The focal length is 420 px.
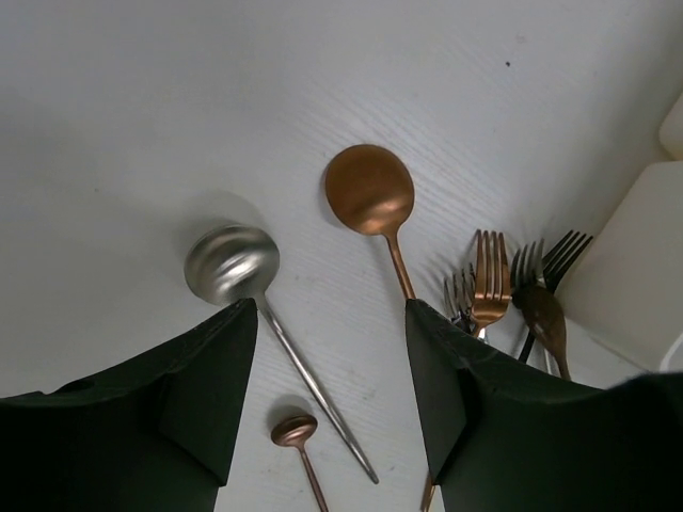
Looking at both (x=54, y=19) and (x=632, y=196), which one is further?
(x=632, y=196)

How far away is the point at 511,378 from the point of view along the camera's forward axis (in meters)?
0.08

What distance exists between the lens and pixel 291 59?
0.688 feet

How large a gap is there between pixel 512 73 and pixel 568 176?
0.259ft

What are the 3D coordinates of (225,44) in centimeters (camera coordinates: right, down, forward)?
(-5.7, -10.5, 20.0)

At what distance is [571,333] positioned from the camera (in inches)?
12.01

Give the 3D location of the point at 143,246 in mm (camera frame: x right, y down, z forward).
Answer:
(-102, -8, 210)

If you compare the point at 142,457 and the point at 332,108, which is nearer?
the point at 142,457

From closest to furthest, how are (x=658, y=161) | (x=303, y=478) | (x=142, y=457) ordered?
(x=142, y=457) < (x=303, y=478) < (x=658, y=161)

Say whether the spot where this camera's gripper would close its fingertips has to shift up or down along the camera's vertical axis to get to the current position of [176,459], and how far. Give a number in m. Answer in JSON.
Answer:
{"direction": "down", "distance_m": 0.022}

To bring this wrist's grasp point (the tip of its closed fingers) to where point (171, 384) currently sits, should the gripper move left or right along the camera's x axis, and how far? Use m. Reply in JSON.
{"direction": "left", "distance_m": 0.027}

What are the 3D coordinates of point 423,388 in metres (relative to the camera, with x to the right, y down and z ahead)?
(0.022, 0.035, 0.114)

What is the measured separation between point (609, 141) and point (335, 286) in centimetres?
20.9

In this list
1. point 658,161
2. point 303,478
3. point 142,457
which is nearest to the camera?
point 142,457

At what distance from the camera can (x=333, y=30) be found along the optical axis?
21.2 cm

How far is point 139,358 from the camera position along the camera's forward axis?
92 mm

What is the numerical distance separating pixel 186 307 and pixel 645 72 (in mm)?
324

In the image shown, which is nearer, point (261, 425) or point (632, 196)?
point (261, 425)

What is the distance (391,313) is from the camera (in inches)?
10.24

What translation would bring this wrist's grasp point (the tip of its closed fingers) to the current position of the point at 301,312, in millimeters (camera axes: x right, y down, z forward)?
(-19, 13, 93)

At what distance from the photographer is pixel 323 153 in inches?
8.87

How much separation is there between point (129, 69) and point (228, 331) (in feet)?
0.49

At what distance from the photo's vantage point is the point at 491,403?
0.202 ft

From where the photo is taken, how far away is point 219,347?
0.346ft

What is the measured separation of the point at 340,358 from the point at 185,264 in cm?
11.0

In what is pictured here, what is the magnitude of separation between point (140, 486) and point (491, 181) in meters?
0.24

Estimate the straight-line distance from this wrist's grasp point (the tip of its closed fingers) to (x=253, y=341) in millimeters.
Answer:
29
